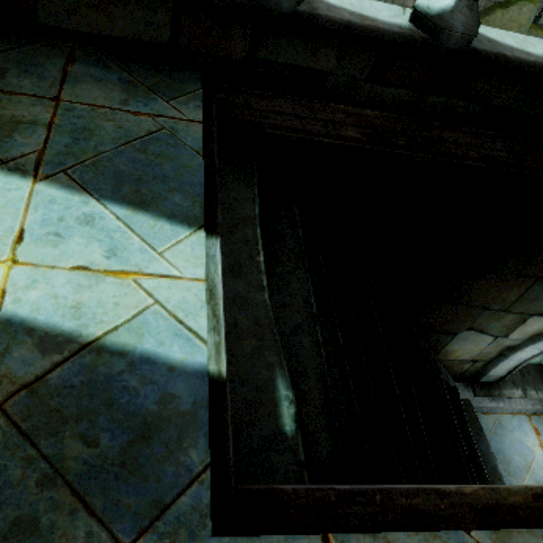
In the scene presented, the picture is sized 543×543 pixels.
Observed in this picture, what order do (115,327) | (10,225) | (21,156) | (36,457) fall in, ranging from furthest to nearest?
(21,156)
(10,225)
(115,327)
(36,457)

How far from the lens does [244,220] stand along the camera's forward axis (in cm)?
242

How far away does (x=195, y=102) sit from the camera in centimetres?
244

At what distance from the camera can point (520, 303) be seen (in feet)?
15.3

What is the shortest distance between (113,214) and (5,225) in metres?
0.36

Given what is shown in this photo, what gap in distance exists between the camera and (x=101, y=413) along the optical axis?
1349 millimetres

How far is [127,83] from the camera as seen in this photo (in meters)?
2.39

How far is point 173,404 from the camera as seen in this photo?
142 cm

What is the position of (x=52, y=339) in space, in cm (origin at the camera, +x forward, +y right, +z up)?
(145, -65, -20)

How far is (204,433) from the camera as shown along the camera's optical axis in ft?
4.56

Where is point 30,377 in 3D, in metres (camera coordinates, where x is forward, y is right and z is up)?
(1.36, -0.67, -0.30)

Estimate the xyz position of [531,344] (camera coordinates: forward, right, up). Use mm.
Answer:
(5194, 2621, -754)

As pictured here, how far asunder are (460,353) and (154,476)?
182 inches

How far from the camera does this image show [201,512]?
126cm

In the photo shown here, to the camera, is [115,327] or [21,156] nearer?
[115,327]

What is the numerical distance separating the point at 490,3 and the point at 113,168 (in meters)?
34.9

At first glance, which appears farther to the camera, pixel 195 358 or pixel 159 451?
pixel 195 358

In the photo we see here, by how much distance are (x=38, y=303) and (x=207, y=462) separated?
71 cm

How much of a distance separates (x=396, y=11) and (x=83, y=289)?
2.32 meters

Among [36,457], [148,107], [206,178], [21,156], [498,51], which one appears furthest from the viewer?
[498,51]

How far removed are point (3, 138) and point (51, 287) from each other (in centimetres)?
77

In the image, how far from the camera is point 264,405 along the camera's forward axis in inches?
70.6

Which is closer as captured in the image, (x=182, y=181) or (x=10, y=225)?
(x=10, y=225)
